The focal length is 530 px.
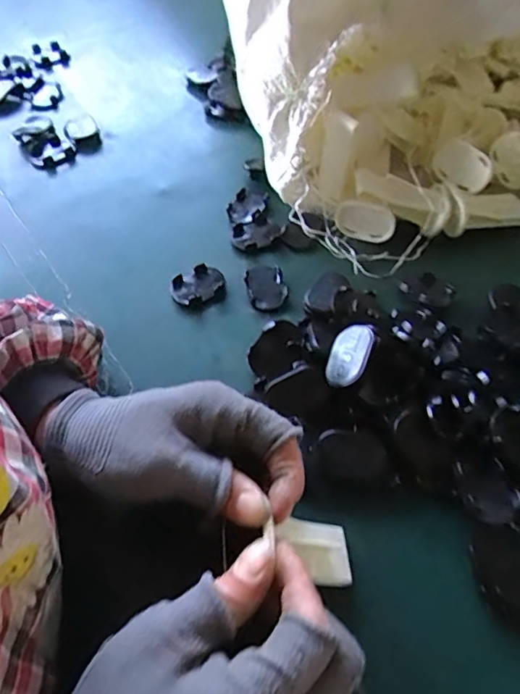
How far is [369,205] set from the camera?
1.402ft

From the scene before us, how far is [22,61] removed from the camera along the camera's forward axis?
0.61 metres

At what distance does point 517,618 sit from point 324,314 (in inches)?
8.49

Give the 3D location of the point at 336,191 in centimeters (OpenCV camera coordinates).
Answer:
(6.5, -13.1, 45.0)

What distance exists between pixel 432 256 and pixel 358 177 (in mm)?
89

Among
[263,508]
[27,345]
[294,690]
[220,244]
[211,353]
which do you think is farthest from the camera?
[220,244]

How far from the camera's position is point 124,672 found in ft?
0.67

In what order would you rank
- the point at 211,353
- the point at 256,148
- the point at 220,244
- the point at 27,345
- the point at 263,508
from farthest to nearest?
the point at 256,148
the point at 220,244
the point at 211,353
the point at 27,345
the point at 263,508

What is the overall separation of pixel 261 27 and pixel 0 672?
1.477 feet

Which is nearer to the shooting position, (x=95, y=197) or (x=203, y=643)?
(x=203, y=643)

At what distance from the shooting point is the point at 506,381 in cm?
36.0

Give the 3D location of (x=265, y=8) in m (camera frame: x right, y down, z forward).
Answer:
(0.004, -0.271, 0.426)

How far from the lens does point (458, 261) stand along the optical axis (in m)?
0.44

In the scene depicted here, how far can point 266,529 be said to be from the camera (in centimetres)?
24.4

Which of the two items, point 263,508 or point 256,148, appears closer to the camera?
point 263,508

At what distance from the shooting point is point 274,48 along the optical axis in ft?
1.35

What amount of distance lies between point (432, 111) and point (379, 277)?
18.2cm

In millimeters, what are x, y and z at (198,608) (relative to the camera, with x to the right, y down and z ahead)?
(-25, 106, 216)

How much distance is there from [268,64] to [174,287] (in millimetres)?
188

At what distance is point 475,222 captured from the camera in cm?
46.3

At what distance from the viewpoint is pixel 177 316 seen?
403mm

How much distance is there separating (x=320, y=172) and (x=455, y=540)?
30.3 centimetres
